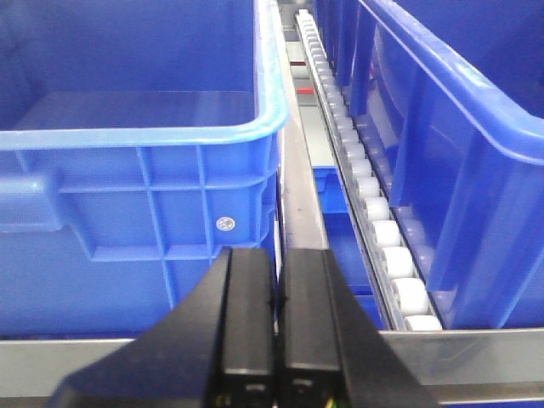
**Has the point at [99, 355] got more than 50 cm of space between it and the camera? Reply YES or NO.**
NO.

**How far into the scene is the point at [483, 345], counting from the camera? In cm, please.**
28.8 cm.

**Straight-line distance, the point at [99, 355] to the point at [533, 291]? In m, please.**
0.283 m.

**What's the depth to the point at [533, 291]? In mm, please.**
268 mm.

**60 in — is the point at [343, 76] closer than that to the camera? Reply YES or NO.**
YES.

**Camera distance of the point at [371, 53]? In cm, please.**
45.9 cm.

